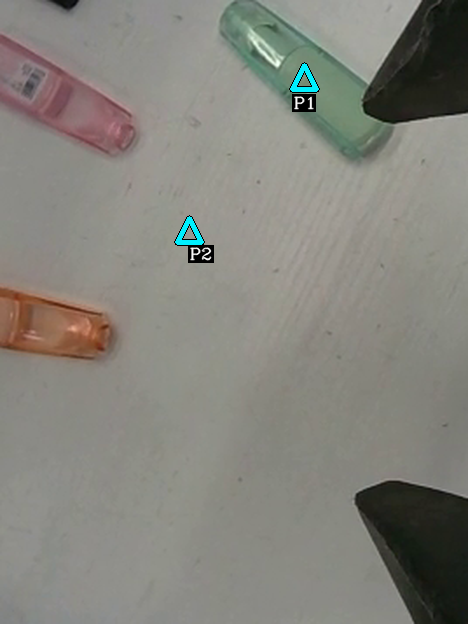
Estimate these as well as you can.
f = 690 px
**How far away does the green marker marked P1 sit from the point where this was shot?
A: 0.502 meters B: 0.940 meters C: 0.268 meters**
C

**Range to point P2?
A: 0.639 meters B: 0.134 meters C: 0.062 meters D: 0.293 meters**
D

